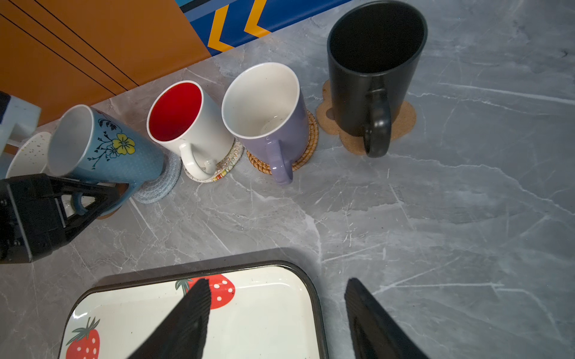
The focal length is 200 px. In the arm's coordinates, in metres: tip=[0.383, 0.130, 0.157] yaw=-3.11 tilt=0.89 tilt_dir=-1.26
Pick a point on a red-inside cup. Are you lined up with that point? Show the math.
Red-inside cup: pixel (176, 107)
Where the gripper would land, going straight down: (320, 272)
Gap right in the picture ~ -0.170 m
Gap up in the picture ~ 0.193 m
Picture right, in the arm's axes = (cos(yaw), sin(yaw)) = (cos(-3.11), sin(-3.11)) = (-1.000, -0.032)
Picture up, in the arm's axes = (-sin(yaw), cos(yaw)) = (0.032, -1.000)
Move = gap right * picture right + gap up * picture up = -0.170 * (-1.000, -0.032) + 0.193 * (0.032, -1.000) = (0.176, -0.188) m
Target = tip + move = (0.383, 0.130) + (0.176, -0.188) = (0.559, -0.058) m
Distance to move = sqrt(0.176**2 + (-0.188)**2) = 0.258 m
Lined up (within 0.02 m)? 0.258 >= 0.02, so no
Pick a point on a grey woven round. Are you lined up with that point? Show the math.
Grey woven round: pixel (154, 190)
Where the gripper would land, going straight down: (320, 272)
Gap right in the picture ~ -0.255 m
Gap up in the picture ~ 0.110 m
Picture right, in the arm's axes = (cos(yaw), sin(yaw)) = (cos(-3.11), sin(-3.11)) = (-1.000, -0.032)
Picture up, in the arm's axes = (-sin(yaw), cos(yaw)) = (0.032, -1.000)
Move = gap right * picture right + gap up * picture up = -0.255 * (-1.000, -0.032) + 0.110 * (0.032, -1.000) = (0.259, -0.102) m
Target = tip + move = (0.383, 0.130) + (0.259, -0.102) = (0.642, 0.028) m
Distance to move = sqrt(0.259**2 + (-0.102)**2) = 0.278 m
Lined up (within 0.02 m)? 0.278 >= 0.02, so no
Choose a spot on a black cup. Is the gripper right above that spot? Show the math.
Black cup: pixel (378, 36)
Where the gripper would land, going straight down: (320, 272)
Gap right in the picture ~ 0.087 m
Gap up in the picture ~ 0.211 m
Picture right, in the arm's axes = (cos(yaw), sin(yaw)) = (cos(-3.11), sin(-3.11)) = (-1.000, -0.032)
Picture up, in the arm's axes = (-sin(yaw), cos(yaw)) = (0.032, -1.000)
Move = gap right * picture right + gap up * picture up = 0.087 * (-1.000, -0.032) + 0.211 * (0.032, -1.000) = (-0.080, -0.214) m
Target = tip + move = (0.383, 0.130) + (-0.080, -0.214) = (0.303, -0.084) m
Distance to move = sqrt((-0.080)**2 + (-0.214)**2) = 0.228 m
Lined up (within 0.02 m)? 0.228 >= 0.02, so no
